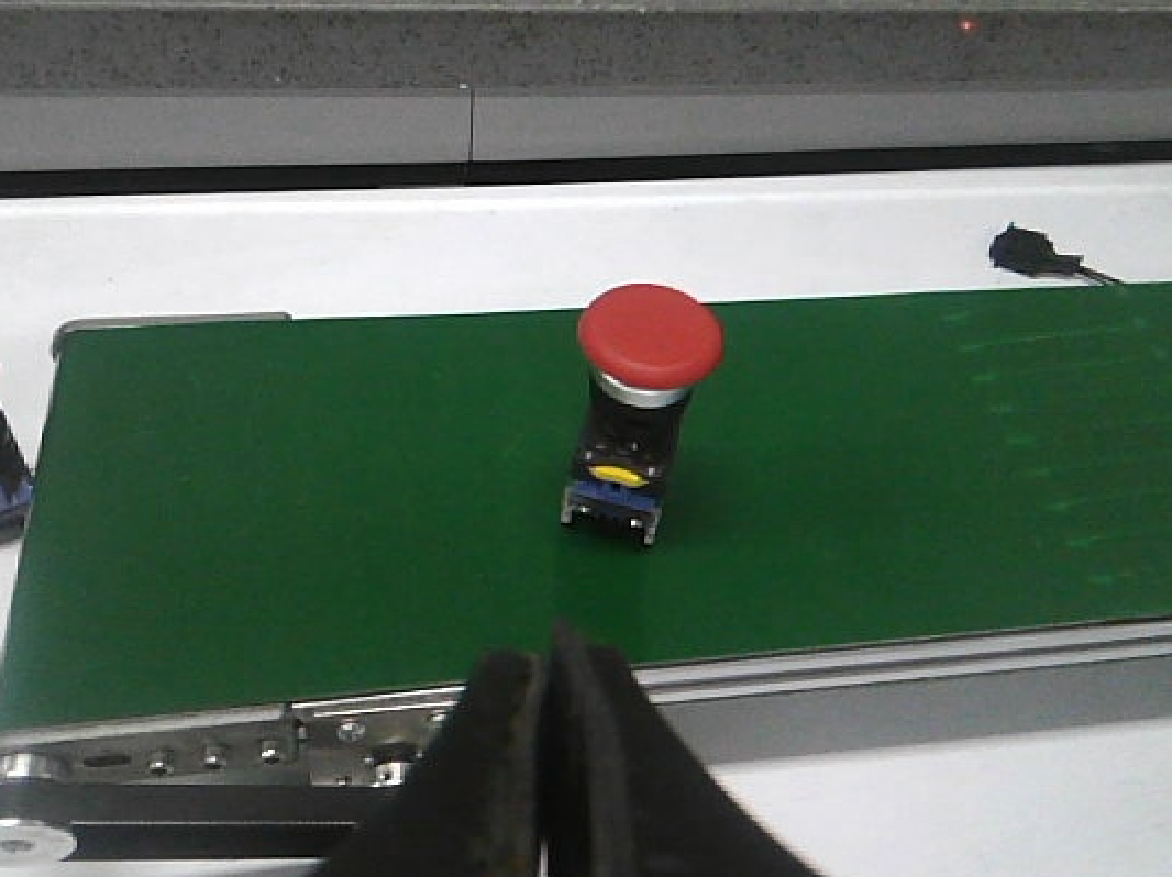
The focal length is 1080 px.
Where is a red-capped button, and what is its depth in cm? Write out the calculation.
Pixel: (647, 335)
Opposite edges: (579, 336), (722, 336)
Size in the image = 722 − 579 = 143 px
Real size ≈ 3.7 cm
Depth = focal length × real size / size in the image = 1080 × 3.7 / 143 = 27.9 cm
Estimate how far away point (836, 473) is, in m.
0.358
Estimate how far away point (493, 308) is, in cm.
49.8
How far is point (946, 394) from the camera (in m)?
0.385
